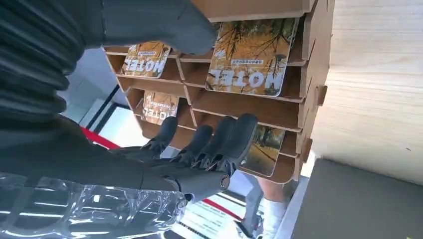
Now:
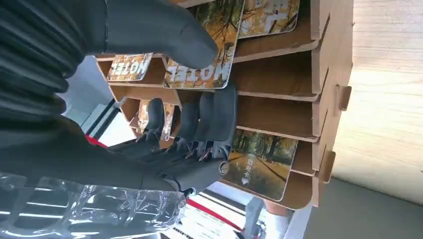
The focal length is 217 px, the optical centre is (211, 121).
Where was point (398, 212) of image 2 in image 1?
[379, 197]
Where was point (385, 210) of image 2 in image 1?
[367, 195]
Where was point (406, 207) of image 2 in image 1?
[387, 192]
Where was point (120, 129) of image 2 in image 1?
[119, 123]
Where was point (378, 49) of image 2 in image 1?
[350, 52]
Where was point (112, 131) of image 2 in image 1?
[112, 126]
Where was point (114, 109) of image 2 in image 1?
[113, 104]
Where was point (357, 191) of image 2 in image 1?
[344, 179]
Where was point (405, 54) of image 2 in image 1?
[371, 57]
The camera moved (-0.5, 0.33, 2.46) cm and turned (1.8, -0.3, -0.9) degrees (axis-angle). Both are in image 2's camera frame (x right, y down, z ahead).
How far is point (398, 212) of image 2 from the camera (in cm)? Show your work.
In image 1: (379, 197)
Lens distortion: small
With the camera's turn undone = (379, 197) rotated by (-1.8, 0.3, 0.9) degrees = (382, 208)
Parallax in x = 382 - 398 = -16 px
Pixels from centre = 382 - 211 = 171 px
Depth = (focal length * move right - pixels from centre * move ahead) / parallax = (217 * (-0.5) - 171 * 2.46) / (-16) = (-108.5 - 420.66) / (-16) = -529.16 / (-16) = 33.1 cm
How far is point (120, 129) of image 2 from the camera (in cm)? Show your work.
In image 1: (119, 123)
Lens distortion: small
With the camera's turn undone = (119, 123) rotated by (-1.8, 0.3, 0.9) degrees = (120, 128)
Parallax in y = 128 - 129 = -1 px, too small to triangulate
Estimated depth: about 314.2 cm
